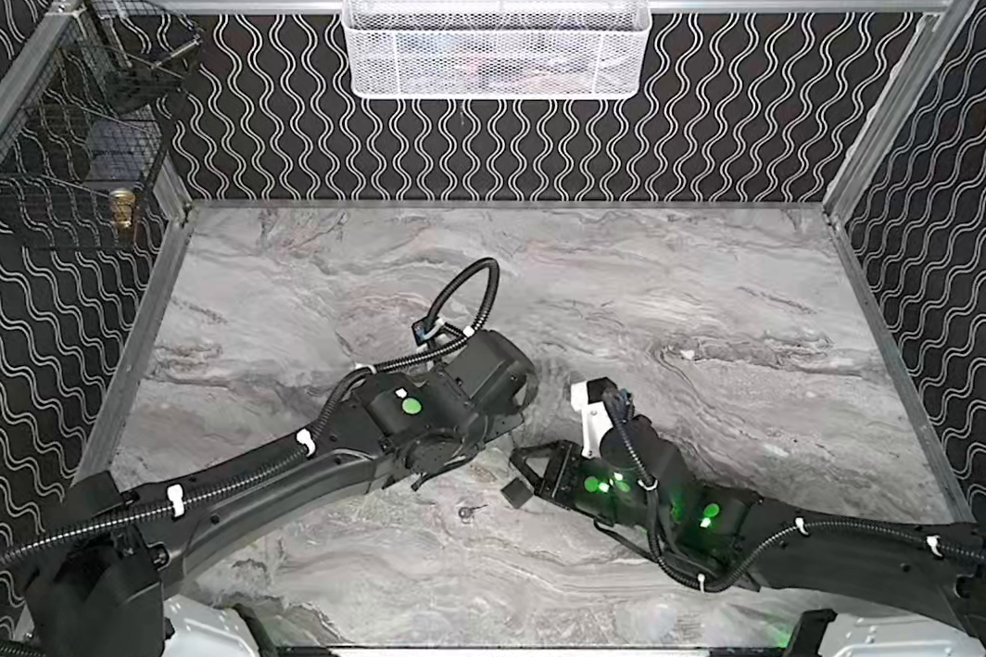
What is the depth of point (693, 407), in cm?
98.0
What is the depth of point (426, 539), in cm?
86.3
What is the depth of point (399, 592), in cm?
82.8
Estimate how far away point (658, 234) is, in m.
1.188
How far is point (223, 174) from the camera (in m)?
1.218
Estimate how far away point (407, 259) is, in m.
1.144
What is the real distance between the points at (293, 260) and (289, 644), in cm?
57.5
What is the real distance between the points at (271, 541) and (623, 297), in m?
0.620
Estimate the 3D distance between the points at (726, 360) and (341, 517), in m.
0.594
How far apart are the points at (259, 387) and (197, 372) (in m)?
0.099
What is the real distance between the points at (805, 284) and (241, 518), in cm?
97.7
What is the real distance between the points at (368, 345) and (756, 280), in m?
0.632
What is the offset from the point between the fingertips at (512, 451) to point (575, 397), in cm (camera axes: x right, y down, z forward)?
6.8, -6.9, -3.3
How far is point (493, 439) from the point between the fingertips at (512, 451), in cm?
10.6
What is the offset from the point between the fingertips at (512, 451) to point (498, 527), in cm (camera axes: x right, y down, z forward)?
-1.5, 11.2, 6.3
